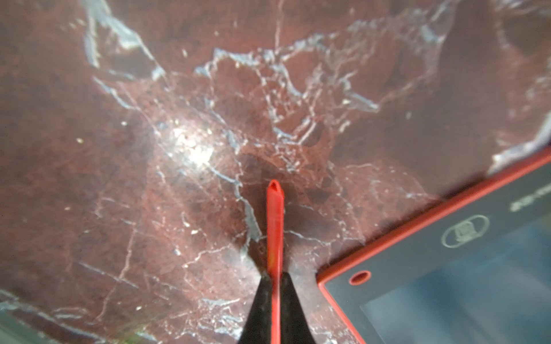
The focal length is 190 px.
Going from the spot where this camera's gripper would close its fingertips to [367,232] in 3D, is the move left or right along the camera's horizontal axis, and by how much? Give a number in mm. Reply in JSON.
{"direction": "right", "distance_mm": 44}

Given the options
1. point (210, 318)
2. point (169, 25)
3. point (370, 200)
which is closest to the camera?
point (169, 25)

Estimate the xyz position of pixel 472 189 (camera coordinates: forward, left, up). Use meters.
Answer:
(0.085, -0.087, -0.008)

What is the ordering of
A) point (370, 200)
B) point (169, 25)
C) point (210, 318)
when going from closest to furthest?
1. point (169, 25)
2. point (370, 200)
3. point (210, 318)

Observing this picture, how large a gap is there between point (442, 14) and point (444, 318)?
5.66 inches

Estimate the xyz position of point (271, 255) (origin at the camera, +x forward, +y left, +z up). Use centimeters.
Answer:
(8.7, 0.1, -3.6)

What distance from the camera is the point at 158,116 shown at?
0.070 metres

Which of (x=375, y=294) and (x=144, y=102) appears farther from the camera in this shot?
(x=375, y=294)

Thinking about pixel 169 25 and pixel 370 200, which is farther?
pixel 370 200

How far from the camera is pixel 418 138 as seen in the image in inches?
3.02

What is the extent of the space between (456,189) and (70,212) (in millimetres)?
169

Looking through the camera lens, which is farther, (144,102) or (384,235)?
(384,235)

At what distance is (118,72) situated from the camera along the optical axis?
0.065m

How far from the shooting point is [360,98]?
71 mm

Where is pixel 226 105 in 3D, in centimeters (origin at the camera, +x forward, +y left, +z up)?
(7.0, 1.7, 2.2)

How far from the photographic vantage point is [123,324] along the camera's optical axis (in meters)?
0.107

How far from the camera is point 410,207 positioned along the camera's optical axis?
0.088m

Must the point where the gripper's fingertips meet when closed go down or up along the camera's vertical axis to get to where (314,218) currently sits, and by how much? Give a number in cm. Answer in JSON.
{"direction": "up", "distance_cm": 3.1}

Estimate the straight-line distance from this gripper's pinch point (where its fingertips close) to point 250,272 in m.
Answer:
0.013

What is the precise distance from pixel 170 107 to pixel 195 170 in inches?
0.93

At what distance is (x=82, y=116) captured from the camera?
2.72 inches

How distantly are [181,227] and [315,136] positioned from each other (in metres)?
0.069

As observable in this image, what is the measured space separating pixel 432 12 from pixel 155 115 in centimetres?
9.9

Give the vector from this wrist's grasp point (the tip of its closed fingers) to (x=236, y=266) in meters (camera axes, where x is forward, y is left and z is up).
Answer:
(0.000, 0.019, 0.006)

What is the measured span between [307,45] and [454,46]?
0.051 m

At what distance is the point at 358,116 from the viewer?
2.87 inches

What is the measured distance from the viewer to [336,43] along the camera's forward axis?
0.211 ft
